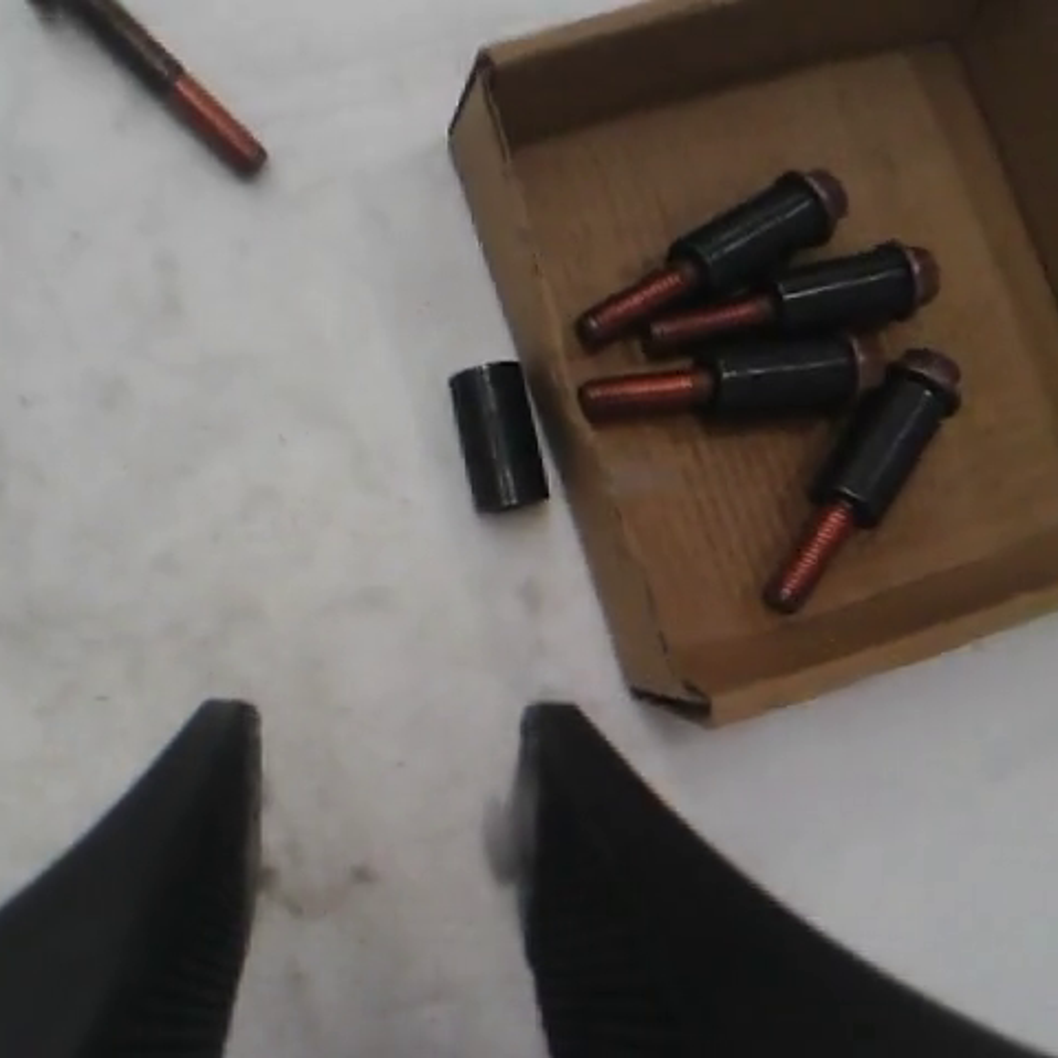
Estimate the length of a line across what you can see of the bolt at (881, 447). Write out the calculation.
True size ≈ 7.5 cm
Edge pixels: (773, 606), (945, 355)
Size in the image = √((945 - 773)² + (606 - 355)²) = 304 px
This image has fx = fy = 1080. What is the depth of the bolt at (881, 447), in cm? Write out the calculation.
Depth = focal length · true size / size in the image = 1080 · 7.5 / 304 = 26.6 cm
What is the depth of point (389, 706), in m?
0.249
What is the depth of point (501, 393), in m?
0.250
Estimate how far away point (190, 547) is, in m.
0.248
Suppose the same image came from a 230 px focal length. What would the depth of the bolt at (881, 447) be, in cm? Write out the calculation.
Depth = focal length · true size / size in the image = 230 · 7.5 / 304 = 5.7 cm
